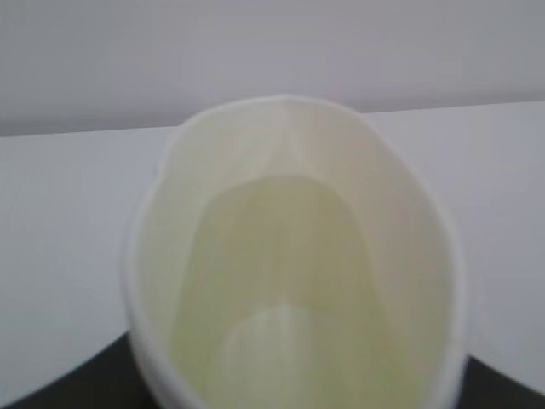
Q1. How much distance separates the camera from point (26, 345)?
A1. roughly 0.221 meters

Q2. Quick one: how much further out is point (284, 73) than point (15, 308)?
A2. roughly 0.184 meters

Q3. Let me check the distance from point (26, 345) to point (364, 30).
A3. roughly 0.368 meters

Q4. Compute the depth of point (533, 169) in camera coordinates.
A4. roughly 0.366 meters

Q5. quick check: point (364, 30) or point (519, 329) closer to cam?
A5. point (519, 329)

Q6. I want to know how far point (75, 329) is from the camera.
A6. roughly 0.229 meters

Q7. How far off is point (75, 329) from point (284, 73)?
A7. roughly 0.299 meters

